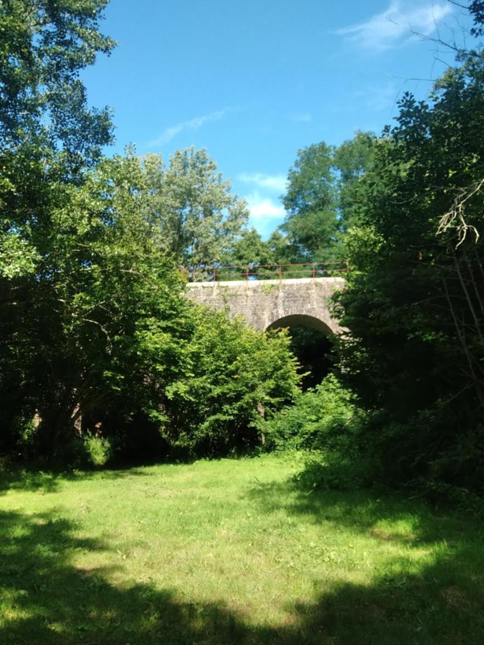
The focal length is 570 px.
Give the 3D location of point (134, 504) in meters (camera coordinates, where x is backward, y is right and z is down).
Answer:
(-9.31, -1.78, 3.02)

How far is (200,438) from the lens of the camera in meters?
18.9

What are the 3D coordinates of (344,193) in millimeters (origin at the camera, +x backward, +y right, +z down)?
(-40462, 7279, -9095)

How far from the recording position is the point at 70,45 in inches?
543

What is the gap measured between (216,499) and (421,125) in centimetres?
675

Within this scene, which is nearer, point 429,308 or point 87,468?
point 429,308

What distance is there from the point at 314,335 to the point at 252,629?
89.3 feet

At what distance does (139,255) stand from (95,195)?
3298 millimetres

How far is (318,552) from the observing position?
5.91m

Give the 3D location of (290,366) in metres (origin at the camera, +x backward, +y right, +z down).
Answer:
(-19.86, 1.72, 1.56)

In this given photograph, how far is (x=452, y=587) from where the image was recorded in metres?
4.75

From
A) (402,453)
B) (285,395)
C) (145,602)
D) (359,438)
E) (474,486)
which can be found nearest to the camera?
(145,602)

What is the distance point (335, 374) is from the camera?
12205 millimetres

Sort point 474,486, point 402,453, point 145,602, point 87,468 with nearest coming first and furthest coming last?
1. point 145,602
2. point 474,486
3. point 402,453
4. point 87,468

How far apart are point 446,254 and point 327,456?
307 inches

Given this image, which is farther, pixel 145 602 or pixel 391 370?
pixel 391 370

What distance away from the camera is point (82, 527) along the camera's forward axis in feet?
24.7

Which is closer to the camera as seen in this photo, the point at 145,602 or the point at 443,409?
the point at 145,602

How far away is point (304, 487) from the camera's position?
33.9ft

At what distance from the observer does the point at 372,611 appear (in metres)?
4.35

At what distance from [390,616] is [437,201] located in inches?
223

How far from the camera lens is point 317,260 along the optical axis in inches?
1591

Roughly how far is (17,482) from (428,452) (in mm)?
8977
